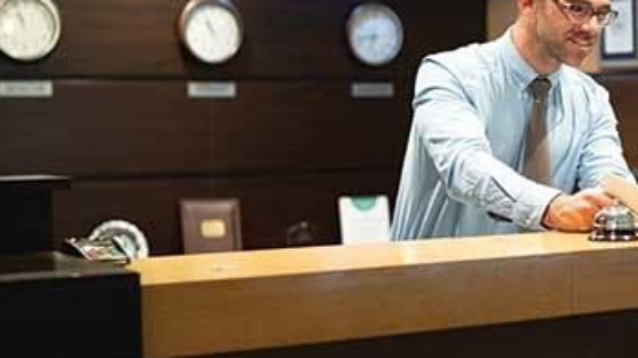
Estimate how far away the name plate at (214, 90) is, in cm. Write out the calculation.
Opposite edges: (186, 89), (236, 89)
Real size ≈ 24.6 cm
Apparent size = 236 - 186 = 50 px
Focal length ≈ 1410 px
Distance from the camera = focal length * real size / apparent size = 1410 * 24.6 / 50 = 693.7 cm
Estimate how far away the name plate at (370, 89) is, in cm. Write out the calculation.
Opposite edges: (350, 90), (395, 90)
Real size ≈ 23.8 cm
Apparent size = 395 - 350 = 45 px
Distance from the camera = focal length * real size / apparent size = 1410 * 23.8 / 45 = 745.7 cm
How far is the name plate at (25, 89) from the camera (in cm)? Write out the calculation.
Opposite edges: (0, 89), (53, 89)
Real size ≈ 26.2 cm
Apparent size = 53 - 0 = 53 px
Distance from the camera = focal length * real size / apparent size = 1410 * 26.2 / 53 = 697.0 cm
